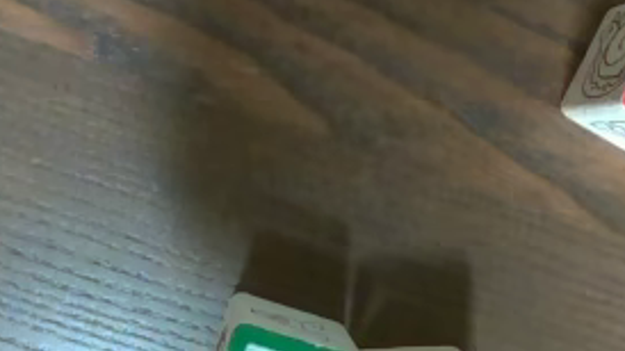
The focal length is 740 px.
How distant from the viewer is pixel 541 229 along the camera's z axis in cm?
19.2

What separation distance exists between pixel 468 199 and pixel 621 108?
0.142ft

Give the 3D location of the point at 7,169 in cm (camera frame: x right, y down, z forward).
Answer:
(-7.3, -0.1, 17.5)

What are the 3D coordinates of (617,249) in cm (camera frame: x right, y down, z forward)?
(8.0, 2.0, 19.5)

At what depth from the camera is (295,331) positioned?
159 mm

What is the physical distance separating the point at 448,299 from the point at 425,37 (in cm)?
6.6

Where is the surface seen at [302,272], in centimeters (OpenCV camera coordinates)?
(-0.3, 2.4, 18.5)

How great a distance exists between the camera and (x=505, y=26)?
0.189 metres

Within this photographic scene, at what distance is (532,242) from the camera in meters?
0.192

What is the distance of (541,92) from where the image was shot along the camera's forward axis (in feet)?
0.626

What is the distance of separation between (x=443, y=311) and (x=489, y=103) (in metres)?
0.054

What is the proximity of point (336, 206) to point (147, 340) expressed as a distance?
5.8 centimetres

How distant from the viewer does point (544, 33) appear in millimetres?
190

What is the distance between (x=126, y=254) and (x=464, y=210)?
0.085 m

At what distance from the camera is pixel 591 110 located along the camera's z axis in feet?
0.577

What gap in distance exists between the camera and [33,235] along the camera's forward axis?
17.6cm

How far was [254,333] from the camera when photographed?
15.3cm

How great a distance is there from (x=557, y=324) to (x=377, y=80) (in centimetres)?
8.0
